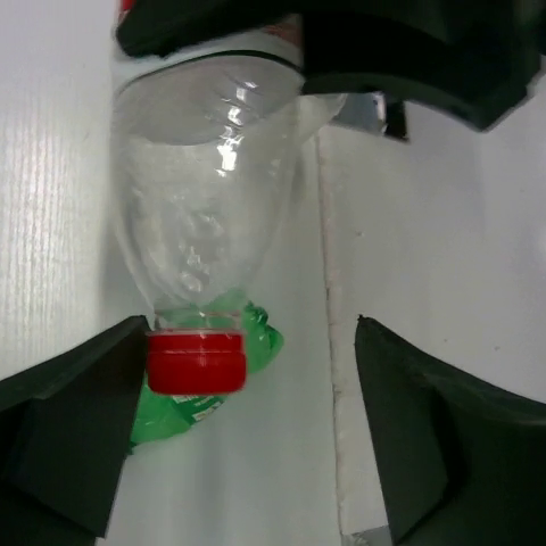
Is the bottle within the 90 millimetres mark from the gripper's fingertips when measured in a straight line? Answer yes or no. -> Yes
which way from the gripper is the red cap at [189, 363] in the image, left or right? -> left
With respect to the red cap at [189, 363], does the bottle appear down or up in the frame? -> up
